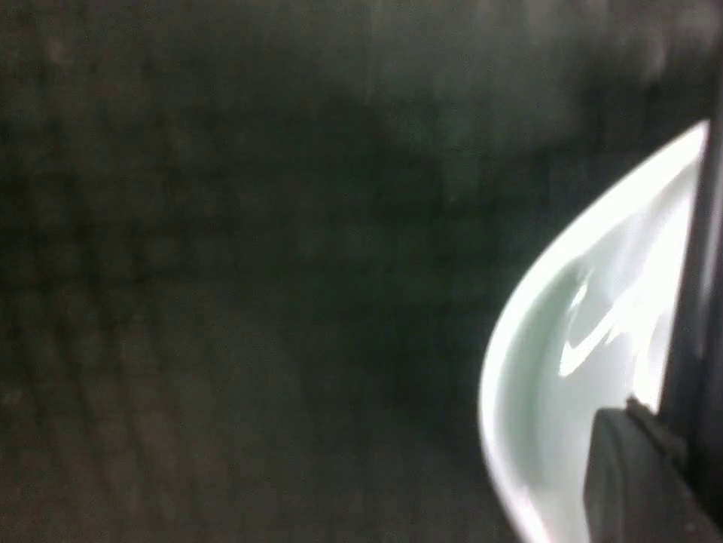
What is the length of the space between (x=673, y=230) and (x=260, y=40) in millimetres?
84

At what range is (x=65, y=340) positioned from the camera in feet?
0.493

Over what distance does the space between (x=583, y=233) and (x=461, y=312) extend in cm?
2.9

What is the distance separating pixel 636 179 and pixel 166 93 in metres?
0.089

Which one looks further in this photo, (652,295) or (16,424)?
(16,424)

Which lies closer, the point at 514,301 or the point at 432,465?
the point at 432,465

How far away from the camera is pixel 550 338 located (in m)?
0.134

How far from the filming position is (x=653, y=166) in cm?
12.3

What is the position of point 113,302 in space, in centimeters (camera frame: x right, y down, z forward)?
(-5.1, 0.6, 14.6)

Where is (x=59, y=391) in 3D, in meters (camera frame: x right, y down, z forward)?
(-0.065, 0.026, 0.155)

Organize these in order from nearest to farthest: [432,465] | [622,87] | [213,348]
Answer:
[432,465] < [622,87] < [213,348]

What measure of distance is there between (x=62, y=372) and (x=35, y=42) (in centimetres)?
6.7

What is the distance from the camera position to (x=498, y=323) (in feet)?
0.454

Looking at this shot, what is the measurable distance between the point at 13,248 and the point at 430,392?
8.9cm

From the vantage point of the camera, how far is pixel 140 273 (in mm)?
144

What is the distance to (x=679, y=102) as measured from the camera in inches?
4.77

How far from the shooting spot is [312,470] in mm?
155

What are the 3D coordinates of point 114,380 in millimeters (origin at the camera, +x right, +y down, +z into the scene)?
(-53, 23, 153)

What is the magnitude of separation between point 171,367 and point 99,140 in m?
0.048

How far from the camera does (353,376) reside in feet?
0.480

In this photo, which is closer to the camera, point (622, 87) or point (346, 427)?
point (622, 87)

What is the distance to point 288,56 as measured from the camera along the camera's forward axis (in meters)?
0.126

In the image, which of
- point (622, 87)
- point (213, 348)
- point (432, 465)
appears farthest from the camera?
point (213, 348)
